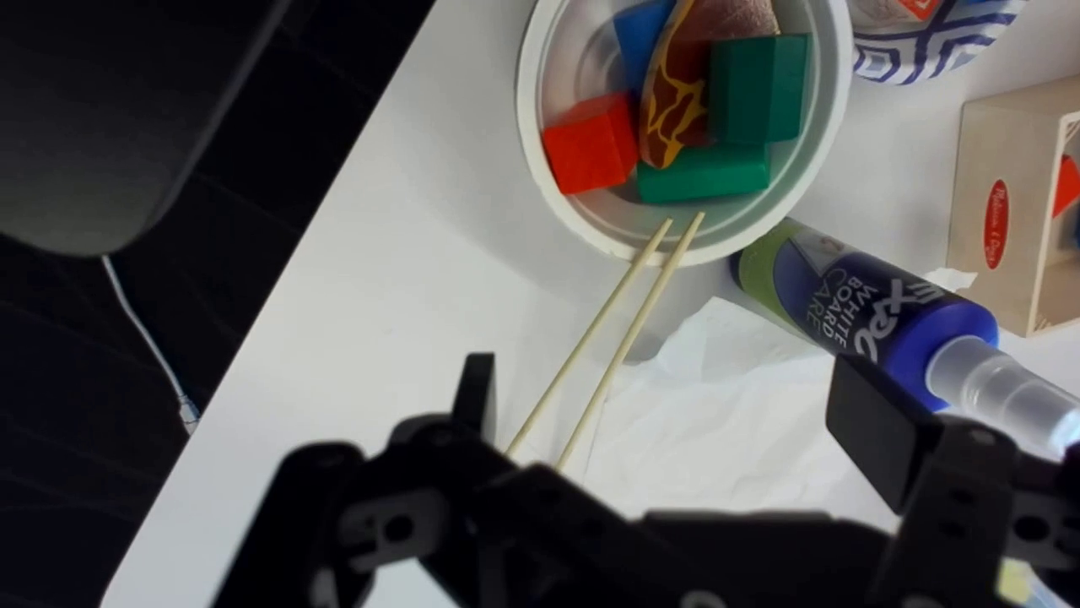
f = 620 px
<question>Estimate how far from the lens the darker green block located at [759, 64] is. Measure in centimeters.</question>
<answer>24.5 cm</answer>
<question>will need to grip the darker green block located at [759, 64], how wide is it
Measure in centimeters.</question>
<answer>3.8 cm</answer>
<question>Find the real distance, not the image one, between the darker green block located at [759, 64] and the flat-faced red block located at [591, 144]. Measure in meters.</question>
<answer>0.073 m</answer>
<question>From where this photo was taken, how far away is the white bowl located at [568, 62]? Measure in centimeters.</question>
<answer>31.1 cm</answer>
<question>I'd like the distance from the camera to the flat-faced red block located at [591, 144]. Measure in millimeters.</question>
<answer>261 mm</answer>
